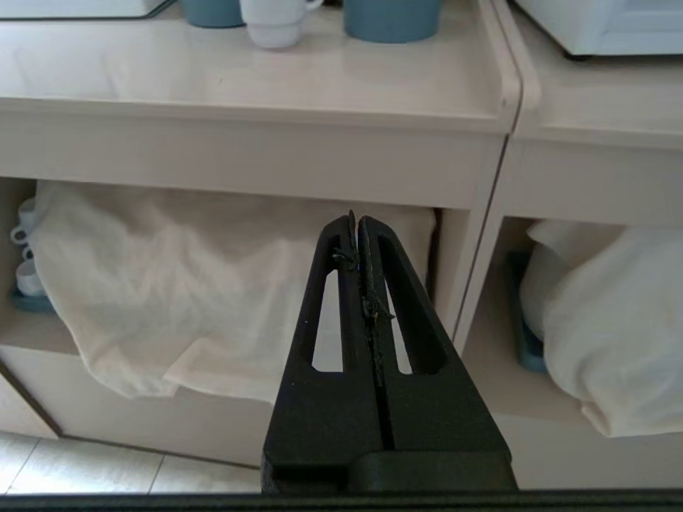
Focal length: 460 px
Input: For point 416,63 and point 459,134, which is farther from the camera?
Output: Point 416,63.
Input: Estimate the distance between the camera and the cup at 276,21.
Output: 19.9 inches.
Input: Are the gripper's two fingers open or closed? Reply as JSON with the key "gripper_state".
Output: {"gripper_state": "closed"}
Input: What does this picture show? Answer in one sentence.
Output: A black gripper points toward a pale counter with a white cup and blue containers on top, and cream cloths draped over the open shelves below.
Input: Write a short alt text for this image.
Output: A robot gripper in front of a light-coloured counter with cloth-covered shelves.
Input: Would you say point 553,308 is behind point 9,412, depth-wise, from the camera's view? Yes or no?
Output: No.
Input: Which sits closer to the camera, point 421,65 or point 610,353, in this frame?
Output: Point 421,65.
